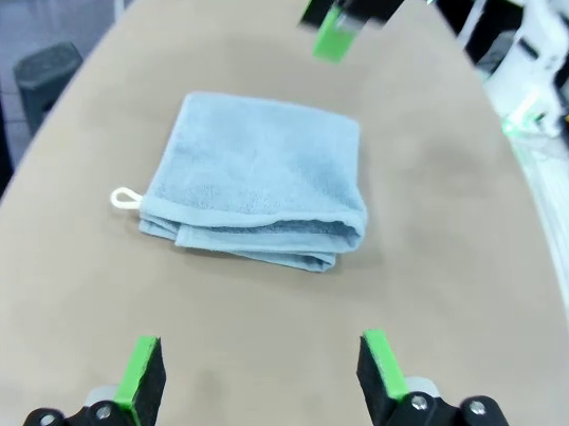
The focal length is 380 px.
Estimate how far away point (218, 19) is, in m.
0.521
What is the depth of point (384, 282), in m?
0.314
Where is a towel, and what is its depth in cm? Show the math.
Location: (255, 181)
Edges: (161, 160), (361, 198)
Size in the image = sqrt((361 - 161)^2 + (198 - 160)^2) = 204 px
Physical size ≈ 19.0 cm
Distance from the camera = focal length * physical size / size in the image = 380 * 19.0 / 204 = 35.4 cm
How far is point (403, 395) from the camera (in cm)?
9.6
